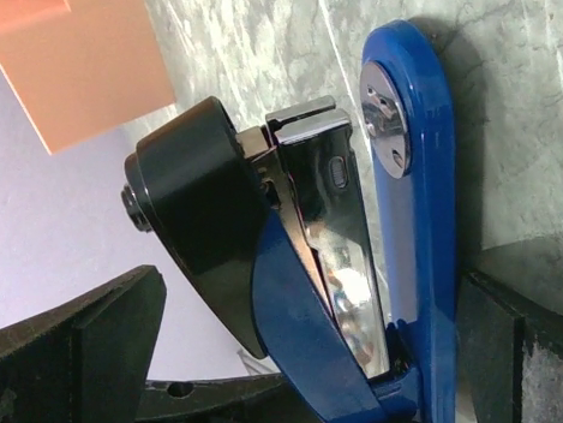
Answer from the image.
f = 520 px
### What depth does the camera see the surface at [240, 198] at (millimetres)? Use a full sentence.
In camera coordinates, the surface at [240, 198] has a depth of 107 mm.

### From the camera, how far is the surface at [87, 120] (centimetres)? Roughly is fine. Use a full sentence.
Seen from the camera, the surface at [87, 120] lies at a depth of 35 cm.

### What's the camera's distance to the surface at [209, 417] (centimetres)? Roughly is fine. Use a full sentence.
Relative to the camera, the surface at [209, 417] sits at a depth of 19 cm.

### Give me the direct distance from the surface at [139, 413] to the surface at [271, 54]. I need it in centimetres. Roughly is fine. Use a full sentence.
The Euclidean distance from the surface at [139, 413] to the surface at [271, 54] measures 14 cm.

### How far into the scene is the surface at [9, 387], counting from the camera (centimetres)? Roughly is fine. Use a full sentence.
In this image, the depth of the surface at [9, 387] is roughly 8 cm.

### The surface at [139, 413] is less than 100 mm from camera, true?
No

